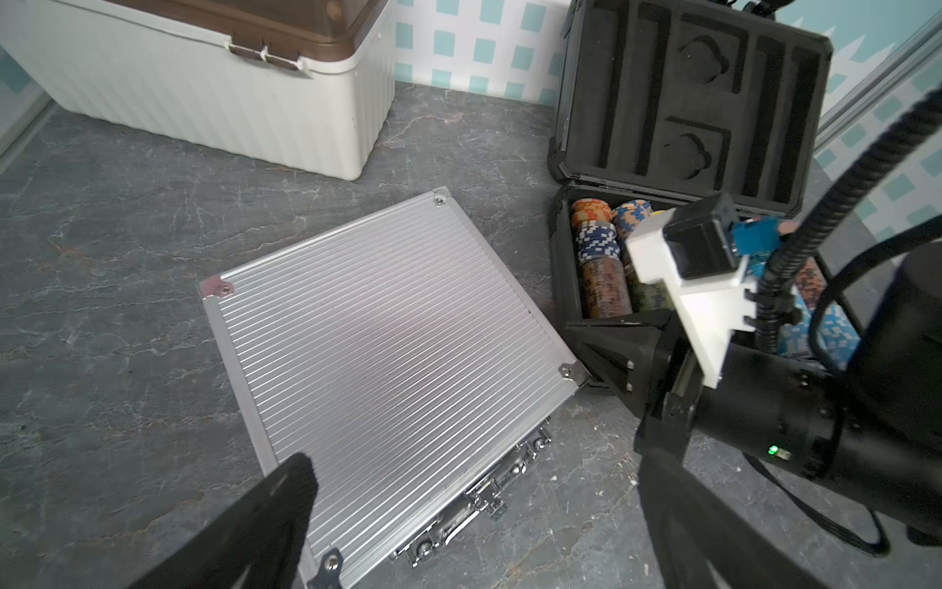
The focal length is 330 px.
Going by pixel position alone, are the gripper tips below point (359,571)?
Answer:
no
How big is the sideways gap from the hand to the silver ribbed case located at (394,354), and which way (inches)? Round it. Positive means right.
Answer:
-2
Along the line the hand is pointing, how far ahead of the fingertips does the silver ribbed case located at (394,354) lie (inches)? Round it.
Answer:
5
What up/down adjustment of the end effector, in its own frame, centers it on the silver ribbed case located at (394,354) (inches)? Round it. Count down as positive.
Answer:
2
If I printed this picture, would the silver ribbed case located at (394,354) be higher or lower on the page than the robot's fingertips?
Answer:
higher
